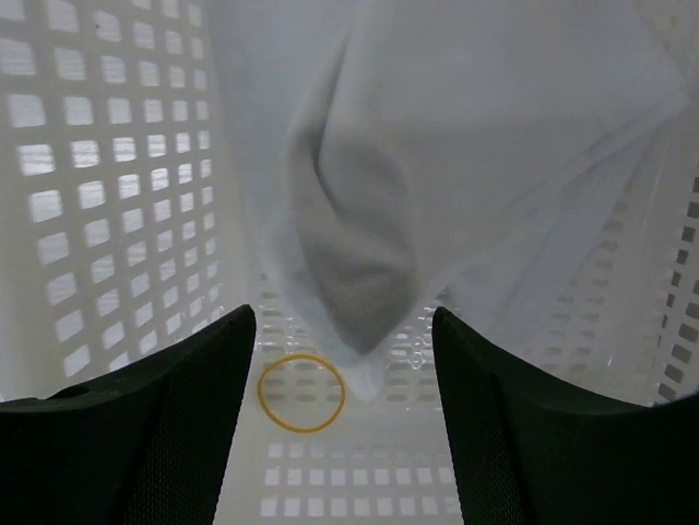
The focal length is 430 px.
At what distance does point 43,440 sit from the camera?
50 millimetres

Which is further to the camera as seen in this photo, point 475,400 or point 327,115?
point 327,115

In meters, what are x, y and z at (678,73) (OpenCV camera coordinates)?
(0.131, -0.076, 0.174)

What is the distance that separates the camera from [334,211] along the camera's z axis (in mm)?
171

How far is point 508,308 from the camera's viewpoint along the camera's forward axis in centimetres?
20.5

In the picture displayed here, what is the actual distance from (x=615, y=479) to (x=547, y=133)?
0.158m

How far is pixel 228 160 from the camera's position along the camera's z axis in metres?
0.174

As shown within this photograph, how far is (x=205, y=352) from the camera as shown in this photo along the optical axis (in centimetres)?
10.2

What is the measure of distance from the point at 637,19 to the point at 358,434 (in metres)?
0.231

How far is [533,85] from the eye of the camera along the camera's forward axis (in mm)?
170

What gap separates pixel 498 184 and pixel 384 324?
0.251 ft

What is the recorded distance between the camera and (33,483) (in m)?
0.053

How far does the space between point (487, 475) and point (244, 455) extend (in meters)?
0.185

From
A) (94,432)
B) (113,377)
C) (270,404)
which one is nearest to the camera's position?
(94,432)

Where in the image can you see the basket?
[109,164]

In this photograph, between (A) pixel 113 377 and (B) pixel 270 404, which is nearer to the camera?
(A) pixel 113 377

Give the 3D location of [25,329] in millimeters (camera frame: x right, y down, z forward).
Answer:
(-78, 16, 99)

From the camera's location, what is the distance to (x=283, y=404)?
0.741 ft
